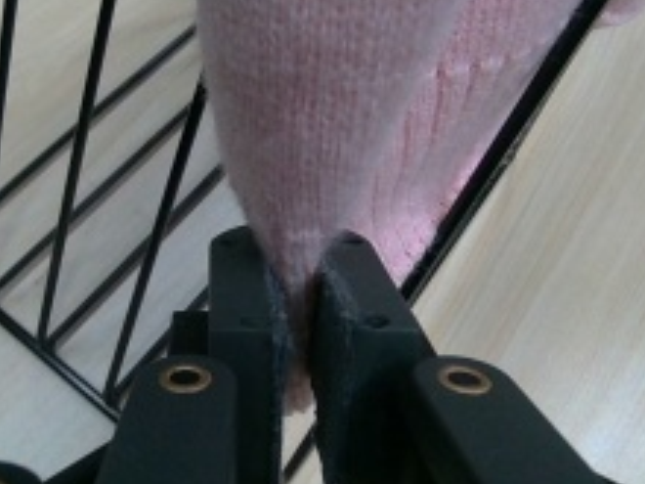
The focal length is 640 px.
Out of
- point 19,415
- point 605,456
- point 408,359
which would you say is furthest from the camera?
point 605,456

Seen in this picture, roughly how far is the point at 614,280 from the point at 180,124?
190mm

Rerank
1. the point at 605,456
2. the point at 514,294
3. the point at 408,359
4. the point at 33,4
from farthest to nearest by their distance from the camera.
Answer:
1. the point at 33,4
2. the point at 514,294
3. the point at 605,456
4. the point at 408,359

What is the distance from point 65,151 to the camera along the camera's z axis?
0.865 ft

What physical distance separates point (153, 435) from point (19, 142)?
242 mm

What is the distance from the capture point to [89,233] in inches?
9.69

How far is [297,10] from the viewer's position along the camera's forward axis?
0.066m

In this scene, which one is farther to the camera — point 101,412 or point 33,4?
point 33,4

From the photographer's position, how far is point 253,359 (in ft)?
0.260

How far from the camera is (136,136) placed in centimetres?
27.2

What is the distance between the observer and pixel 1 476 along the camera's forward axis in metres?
0.056

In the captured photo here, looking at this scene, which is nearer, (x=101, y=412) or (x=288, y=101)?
(x=288, y=101)

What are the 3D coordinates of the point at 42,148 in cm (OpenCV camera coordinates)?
(-12.2, -4.1, 26.3)

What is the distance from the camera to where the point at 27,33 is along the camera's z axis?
0.294 m

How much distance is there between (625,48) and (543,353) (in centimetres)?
17.8

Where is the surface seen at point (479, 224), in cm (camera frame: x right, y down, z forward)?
(6.4, -0.7, 27.6)

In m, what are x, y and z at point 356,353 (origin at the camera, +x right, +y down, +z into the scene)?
(0.004, 0.014, 0.080)

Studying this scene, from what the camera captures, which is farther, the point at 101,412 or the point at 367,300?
the point at 101,412

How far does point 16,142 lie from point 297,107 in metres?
0.231

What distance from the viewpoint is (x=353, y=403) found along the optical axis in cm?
8.1

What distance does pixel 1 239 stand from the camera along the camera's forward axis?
239 mm

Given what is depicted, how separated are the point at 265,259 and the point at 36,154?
0.676 ft

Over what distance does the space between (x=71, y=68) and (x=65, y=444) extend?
0.174 meters
